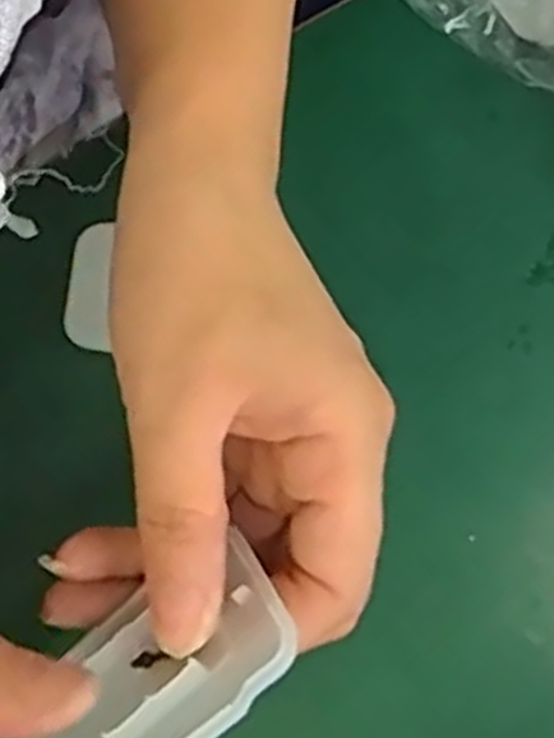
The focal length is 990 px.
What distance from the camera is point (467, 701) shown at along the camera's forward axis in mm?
321

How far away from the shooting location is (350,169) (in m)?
0.34

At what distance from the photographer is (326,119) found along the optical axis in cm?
33.7

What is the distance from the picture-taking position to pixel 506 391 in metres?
0.33

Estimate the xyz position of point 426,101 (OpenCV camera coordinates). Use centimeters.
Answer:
(5.2, -9.3, 33.8)

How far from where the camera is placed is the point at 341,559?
0.23 meters

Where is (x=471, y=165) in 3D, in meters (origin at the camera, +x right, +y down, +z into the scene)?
(0.066, -0.070, 0.338)

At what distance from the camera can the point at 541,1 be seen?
33.8 centimetres

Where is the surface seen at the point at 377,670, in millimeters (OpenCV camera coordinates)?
(29, 89, 325)

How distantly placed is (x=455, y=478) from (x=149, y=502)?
133mm

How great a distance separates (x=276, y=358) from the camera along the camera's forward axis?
219 millimetres

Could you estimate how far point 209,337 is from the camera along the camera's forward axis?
0.21 meters

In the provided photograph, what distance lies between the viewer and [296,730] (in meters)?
0.32
